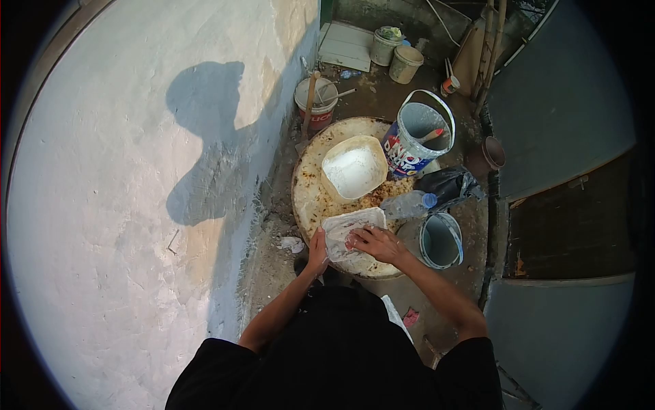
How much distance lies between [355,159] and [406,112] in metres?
0.238

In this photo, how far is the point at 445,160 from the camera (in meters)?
1.756

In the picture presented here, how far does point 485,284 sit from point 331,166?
206.3 cm

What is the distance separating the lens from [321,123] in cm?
157.4

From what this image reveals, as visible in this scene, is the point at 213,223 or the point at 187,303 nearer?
the point at 187,303

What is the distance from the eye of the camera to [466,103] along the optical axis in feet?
6.442

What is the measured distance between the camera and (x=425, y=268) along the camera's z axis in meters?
0.411

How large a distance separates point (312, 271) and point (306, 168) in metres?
0.330

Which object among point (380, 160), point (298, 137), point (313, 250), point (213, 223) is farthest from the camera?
point (298, 137)

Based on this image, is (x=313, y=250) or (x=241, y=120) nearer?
(x=313, y=250)

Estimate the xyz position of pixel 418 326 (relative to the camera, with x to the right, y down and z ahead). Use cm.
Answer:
(79.5, 103.5, 144.9)

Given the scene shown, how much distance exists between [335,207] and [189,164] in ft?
1.478

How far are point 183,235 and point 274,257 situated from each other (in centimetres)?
97.0

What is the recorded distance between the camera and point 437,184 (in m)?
0.567

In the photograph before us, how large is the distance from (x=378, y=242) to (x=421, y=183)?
32.8 centimetres

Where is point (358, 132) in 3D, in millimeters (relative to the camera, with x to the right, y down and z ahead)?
(117, -262, 712)

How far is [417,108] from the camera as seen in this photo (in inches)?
22.34

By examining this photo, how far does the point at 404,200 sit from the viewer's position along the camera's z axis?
492 mm

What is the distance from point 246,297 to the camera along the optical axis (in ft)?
4.081

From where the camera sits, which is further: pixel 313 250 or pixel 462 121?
pixel 462 121

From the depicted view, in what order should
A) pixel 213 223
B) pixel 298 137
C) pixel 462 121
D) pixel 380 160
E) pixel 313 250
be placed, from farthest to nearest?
pixel 462 121 > pixel 298 137 > pixel 213 223 > pixel 380 160 > pixel 313 250

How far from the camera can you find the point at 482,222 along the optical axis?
1.634 m

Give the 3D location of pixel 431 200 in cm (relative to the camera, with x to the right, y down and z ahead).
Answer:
(24.1, -1.2, 43.2)
